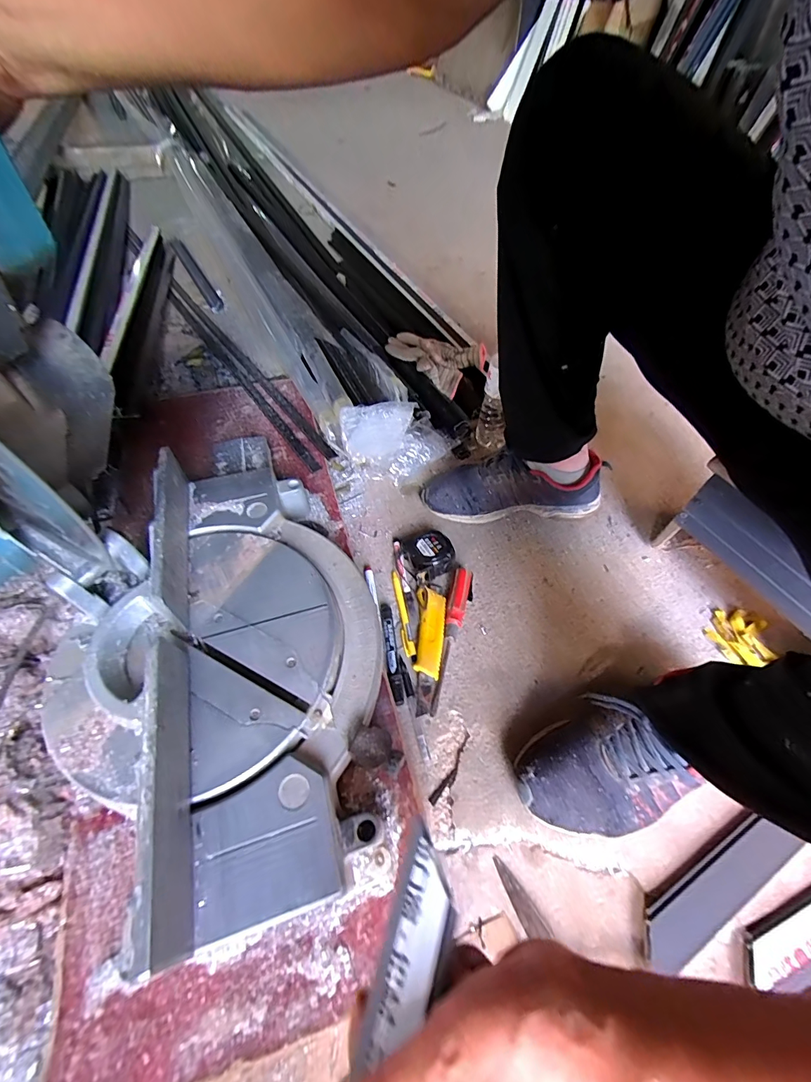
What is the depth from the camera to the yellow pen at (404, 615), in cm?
56.4
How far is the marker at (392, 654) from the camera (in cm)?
52.8
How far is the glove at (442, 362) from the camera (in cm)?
85.0
